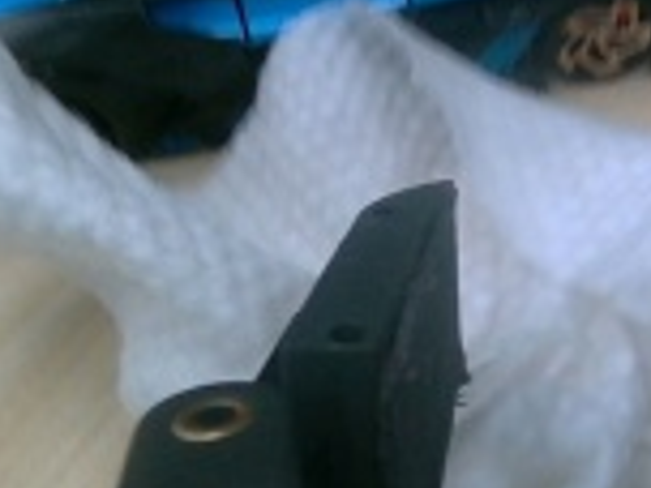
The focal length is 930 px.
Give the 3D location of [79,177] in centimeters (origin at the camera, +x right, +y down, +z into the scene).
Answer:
(-2.3, -0.7, 9.9)

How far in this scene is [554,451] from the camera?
94mm

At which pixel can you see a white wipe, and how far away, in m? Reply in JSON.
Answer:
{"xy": [507, 327], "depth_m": 0.102}

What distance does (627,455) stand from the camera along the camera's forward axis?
93mm

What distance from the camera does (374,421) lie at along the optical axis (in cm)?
6.6

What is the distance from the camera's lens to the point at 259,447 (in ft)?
0.205

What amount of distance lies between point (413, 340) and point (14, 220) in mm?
45

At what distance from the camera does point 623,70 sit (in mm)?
156

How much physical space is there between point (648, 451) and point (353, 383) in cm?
4.4

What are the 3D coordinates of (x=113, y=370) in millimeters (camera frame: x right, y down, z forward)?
(-28, 17, 141)

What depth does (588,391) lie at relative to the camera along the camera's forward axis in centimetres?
9.6

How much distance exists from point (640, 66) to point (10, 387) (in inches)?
4.35

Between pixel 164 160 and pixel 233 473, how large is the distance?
10.4cm

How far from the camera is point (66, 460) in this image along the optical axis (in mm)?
135

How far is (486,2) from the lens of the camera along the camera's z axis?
0.454ft
